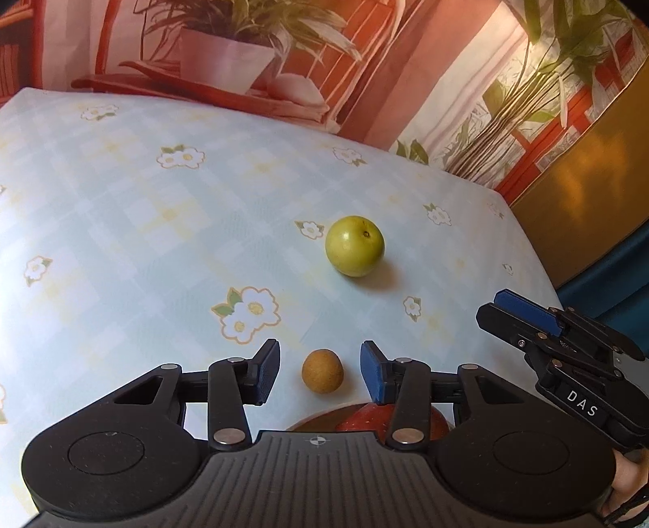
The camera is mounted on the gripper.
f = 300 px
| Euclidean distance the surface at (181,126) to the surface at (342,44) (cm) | 25 |
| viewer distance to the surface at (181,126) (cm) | 27 |
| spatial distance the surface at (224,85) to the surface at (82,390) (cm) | 42 |
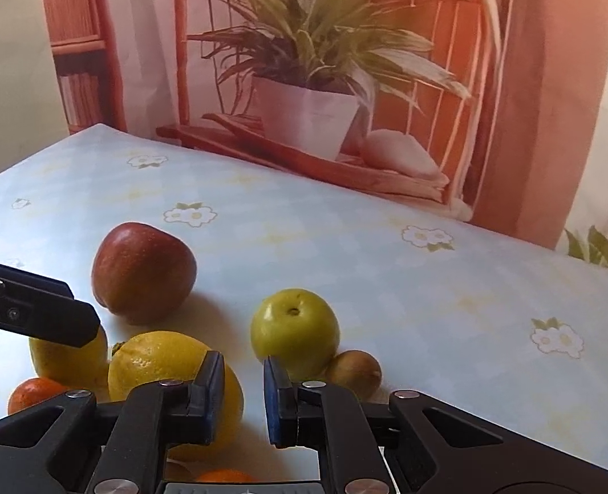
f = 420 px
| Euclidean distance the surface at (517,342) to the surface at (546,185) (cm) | 23 |
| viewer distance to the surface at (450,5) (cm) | 35 |
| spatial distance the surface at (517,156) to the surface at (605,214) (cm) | 12 |
